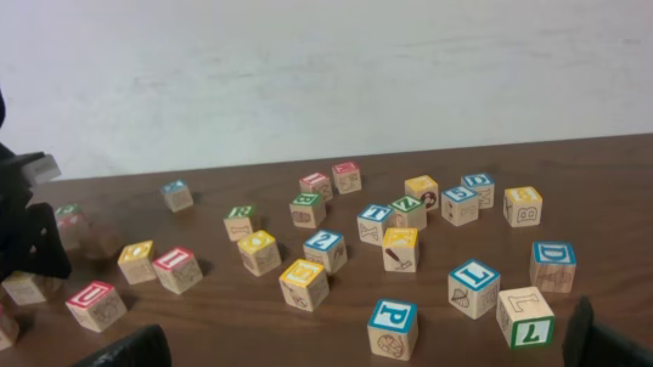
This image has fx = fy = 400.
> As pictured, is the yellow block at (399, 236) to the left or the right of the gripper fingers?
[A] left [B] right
B
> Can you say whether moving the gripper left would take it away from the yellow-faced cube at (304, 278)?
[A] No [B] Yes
A
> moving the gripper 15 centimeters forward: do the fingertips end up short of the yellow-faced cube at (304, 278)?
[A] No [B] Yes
B
